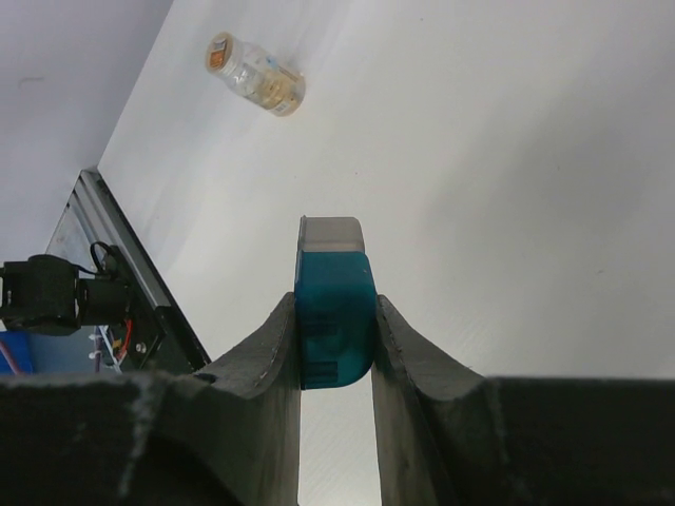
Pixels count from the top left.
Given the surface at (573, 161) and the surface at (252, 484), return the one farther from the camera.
surface at (573, 161)
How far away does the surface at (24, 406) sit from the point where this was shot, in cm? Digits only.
3.4
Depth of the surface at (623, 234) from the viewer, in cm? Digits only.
25.4
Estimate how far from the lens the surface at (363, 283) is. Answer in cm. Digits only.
12.0
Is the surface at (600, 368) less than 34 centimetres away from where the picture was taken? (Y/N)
Y
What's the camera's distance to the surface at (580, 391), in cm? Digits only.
3.4
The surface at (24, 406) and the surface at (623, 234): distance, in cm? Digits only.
29.9
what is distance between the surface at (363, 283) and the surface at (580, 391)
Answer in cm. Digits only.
8.7
